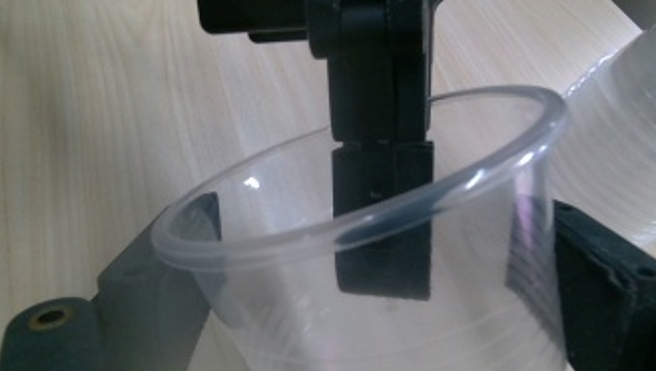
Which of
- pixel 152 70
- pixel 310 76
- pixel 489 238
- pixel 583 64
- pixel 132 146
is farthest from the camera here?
pixel 583 64

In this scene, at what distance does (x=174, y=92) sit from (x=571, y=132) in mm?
182

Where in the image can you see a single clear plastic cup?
[355,284]

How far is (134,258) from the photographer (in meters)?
0.078

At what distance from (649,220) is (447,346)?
141 mm

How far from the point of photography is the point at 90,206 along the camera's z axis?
0.171 metres

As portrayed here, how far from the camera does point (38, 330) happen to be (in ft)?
0.203

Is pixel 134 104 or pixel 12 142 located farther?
pixel 134 104

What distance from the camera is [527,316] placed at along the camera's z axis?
0.244ft

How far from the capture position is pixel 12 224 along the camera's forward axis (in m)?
0.158

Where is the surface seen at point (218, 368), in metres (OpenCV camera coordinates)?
(-0.038, 0.064, 0.150)

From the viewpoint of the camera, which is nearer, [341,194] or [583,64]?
[341,194]

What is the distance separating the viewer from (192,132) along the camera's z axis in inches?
8.13

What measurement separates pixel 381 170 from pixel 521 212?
24 millimetres

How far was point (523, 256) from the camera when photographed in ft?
0.237

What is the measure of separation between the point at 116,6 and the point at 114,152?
105 millimetres

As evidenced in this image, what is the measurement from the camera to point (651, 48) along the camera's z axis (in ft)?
0.492

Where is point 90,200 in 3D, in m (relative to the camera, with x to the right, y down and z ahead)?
(-0.095, 0.006, 0.172)
